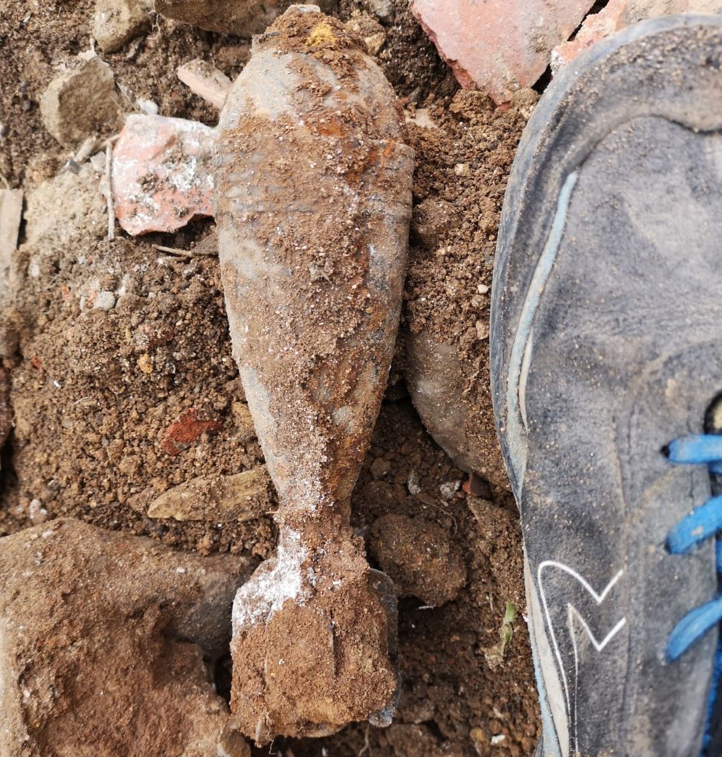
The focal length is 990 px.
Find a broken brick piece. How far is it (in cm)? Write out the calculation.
Pixel: (162, 174)
Endpoints: (145, 233), (174, 118)
Apparent size = sqrt((174 - 145)^2 + (233 - 118)^2) = 119 px
True size ≈ 3.1 cm
Depth = focal length * true size / apparent size = 990 * 3.1 / 119 = 25.8 cm
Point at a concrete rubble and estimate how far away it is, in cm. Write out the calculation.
Pixel: (81, 101)
Endpoints: (60, 142), (102, 61)
Apparent size = sqrt((102 - 60)^2 + (142 - 61)^2) = 91 px
True size ≈ 2.5 cm
Depth = focal length * true size / apparent size = 990 * 2.5 / 91 = 27.2 cm
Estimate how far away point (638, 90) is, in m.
0.21
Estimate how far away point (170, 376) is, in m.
0.26
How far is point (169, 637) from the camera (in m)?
0.26
